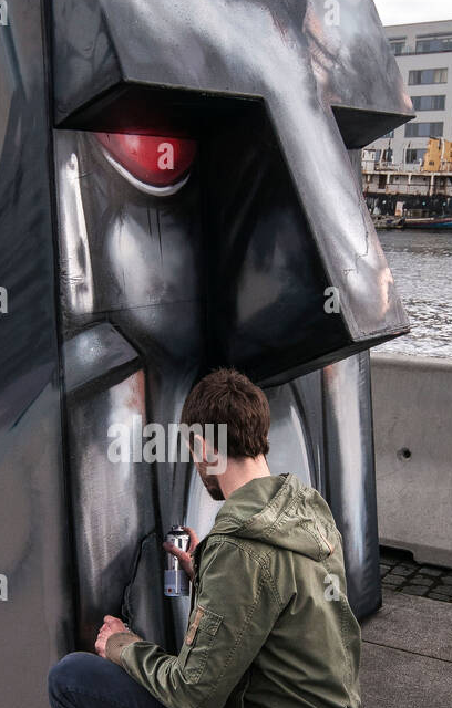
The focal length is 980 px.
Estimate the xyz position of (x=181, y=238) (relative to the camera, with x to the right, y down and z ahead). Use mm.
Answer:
(-169, -421, 3746)

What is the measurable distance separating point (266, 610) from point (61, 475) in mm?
1046

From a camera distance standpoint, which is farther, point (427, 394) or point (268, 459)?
point (427, 394)

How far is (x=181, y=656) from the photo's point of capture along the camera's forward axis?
2546 millimetres

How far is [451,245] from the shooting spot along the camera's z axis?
229ft

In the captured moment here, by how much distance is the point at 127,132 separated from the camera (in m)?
3.45

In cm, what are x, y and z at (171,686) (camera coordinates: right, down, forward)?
(-14, 88, 252)

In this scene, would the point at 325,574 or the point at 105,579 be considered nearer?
the point at 325,574

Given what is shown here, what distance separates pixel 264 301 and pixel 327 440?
1197mm

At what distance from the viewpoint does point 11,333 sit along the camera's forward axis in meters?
3.34

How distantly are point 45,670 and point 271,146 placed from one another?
2.03 m

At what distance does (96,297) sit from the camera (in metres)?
3.33

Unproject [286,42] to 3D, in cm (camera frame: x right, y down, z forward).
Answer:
(22, -113, 385)

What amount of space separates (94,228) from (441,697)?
2.57m

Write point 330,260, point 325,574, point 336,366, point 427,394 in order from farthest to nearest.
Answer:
point 427,394, point 336,366, point 330,260, point 325,574

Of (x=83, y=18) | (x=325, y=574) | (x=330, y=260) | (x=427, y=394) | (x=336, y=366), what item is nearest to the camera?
(x=325, y=574)

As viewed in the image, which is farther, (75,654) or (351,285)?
(351,285)

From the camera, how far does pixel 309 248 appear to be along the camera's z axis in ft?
11.9

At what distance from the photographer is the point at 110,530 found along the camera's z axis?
11.0ft

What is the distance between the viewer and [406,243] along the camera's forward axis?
67.2 meters

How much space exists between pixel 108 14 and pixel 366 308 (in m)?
1.41

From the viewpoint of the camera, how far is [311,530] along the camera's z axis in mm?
2591

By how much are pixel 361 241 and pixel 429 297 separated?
140 feet
